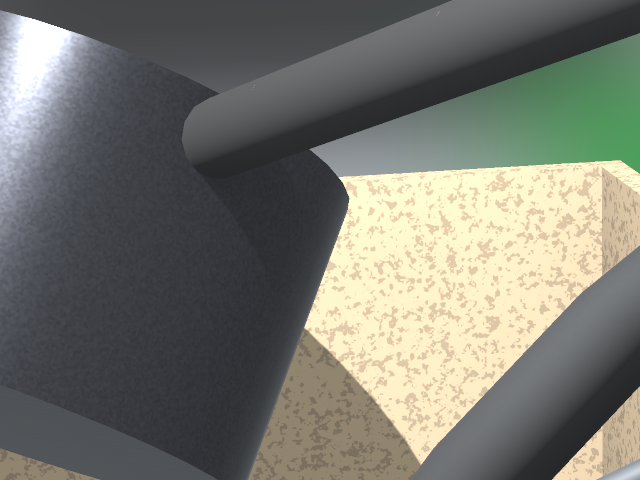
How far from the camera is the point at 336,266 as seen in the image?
2.537 feet

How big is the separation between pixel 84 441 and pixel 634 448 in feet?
0.70

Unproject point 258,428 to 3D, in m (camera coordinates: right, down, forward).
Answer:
(-0.018, 0.054, 0.640)

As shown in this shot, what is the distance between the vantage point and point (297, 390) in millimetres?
781

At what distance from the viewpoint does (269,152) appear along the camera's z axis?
0.58 m

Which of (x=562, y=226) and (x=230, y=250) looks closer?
(x=230, y=250)

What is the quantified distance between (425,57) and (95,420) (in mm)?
138

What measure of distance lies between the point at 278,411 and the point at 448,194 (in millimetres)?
97

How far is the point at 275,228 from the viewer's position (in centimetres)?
62.0

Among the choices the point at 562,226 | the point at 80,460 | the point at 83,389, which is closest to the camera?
the point at 83,389

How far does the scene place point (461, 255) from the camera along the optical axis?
0.78 meters

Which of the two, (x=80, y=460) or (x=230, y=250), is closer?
(x=230, y=250)

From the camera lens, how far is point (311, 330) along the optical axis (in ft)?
2.55

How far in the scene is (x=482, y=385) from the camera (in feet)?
2.59

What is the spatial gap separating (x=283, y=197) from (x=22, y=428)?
109 mm

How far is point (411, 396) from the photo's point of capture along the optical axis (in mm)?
788

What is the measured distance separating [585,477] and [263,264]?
9.09 inches

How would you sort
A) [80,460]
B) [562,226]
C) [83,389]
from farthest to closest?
[562,226], [80,460], [83,389]

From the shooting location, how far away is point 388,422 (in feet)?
2.59

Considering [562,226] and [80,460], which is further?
[562,226]

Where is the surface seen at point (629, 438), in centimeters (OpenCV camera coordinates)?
(10.6, 6.8, 76.5)

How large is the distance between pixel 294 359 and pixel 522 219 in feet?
0.31

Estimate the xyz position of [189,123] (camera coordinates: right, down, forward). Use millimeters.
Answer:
(-35, -31, 596)
